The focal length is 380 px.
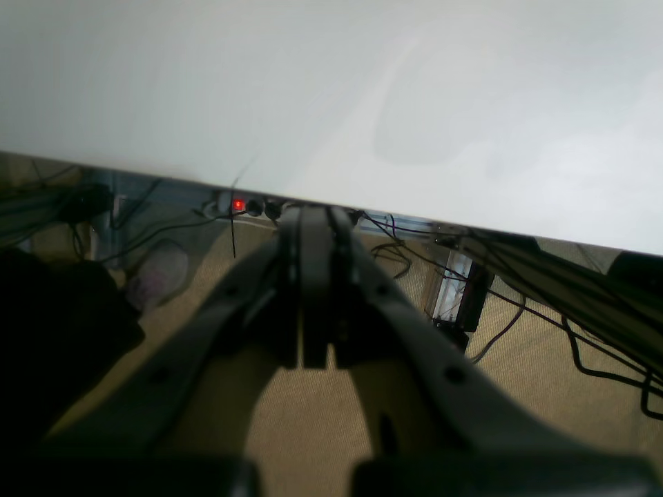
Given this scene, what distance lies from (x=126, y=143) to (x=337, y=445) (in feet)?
3.767

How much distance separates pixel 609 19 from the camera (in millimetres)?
142

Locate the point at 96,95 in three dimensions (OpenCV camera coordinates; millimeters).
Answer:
(-87, -57, 134)

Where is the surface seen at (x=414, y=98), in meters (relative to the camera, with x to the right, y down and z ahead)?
(0.031, -0.057, 0.144)

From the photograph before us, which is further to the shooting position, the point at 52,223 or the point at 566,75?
the point at 52,223

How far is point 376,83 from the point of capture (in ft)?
0.464

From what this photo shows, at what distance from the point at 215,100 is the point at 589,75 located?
141 millimetres

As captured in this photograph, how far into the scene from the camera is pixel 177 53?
13.3 cm

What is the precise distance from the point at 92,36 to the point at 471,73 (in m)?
0.139

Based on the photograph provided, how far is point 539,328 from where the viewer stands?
1.038 metres

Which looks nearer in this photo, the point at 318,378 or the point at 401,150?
the point at 401,150

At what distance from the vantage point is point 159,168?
0.143 m

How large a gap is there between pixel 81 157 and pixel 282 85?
8.2 centimetres

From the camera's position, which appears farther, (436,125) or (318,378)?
(318,378)

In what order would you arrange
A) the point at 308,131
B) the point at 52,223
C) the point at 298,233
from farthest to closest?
the point at 52,223, the point at 308,131, the point at 298,233

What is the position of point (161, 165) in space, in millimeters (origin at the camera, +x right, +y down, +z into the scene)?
(-66, -32, 143)

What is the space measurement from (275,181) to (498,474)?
125 mm

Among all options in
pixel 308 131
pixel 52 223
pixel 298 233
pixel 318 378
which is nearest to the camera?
pixel 298 233

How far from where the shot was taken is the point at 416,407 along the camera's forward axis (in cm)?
6.4

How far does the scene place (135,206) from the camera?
33.76 inches

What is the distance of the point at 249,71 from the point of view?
0.137 meters

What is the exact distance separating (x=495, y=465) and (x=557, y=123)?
0.490 ft

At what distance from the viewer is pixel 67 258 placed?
2.723 feet
